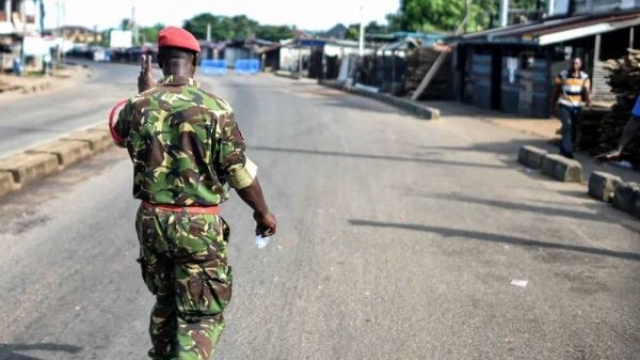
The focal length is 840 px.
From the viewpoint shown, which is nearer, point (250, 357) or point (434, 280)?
point (250, 357)

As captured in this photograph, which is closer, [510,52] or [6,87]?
[510,52]

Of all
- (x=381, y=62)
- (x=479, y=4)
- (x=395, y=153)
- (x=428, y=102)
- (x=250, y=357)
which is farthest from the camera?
(x=479, y=4)

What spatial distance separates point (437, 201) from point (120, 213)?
12.4 ft

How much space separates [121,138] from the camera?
3.70 m

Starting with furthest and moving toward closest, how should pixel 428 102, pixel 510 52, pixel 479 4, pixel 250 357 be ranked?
pixel 479 4
pixel 428 102
pixel 510 52
pixel 250 357

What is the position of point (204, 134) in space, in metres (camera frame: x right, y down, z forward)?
(-0.48, -0.19, 3.49)

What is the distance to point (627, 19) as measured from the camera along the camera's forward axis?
20328 millimetres

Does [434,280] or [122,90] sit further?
[122,90]

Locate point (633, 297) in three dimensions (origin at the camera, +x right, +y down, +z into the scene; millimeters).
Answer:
(2295, 860, 6152)

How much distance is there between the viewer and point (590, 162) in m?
14.8

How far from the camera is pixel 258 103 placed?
2919 centimetres

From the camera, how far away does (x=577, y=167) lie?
39.2 ft

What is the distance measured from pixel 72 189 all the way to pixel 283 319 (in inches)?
236

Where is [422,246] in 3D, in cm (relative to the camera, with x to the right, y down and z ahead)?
(95, 61, 777)

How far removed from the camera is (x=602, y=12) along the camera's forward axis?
25.0 m

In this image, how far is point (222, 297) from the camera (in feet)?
11.8

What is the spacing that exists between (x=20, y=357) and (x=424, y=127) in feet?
57.9

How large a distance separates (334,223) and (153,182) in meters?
5.29

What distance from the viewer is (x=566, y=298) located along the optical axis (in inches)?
240

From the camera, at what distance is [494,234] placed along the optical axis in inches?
328

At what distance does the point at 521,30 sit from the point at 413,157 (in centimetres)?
1172

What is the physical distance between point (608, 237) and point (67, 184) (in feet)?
22.2
